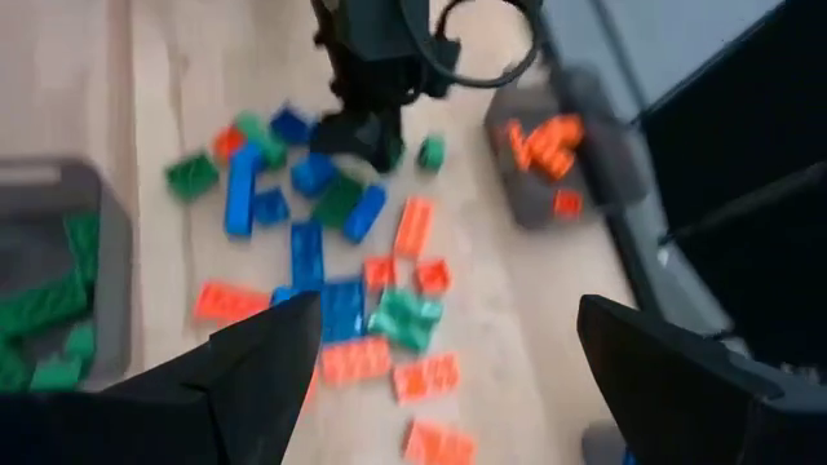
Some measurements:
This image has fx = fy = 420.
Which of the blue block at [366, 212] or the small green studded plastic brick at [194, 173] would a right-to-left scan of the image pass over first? the blue block
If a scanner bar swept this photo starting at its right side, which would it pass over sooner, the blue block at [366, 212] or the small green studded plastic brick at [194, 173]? the blue block
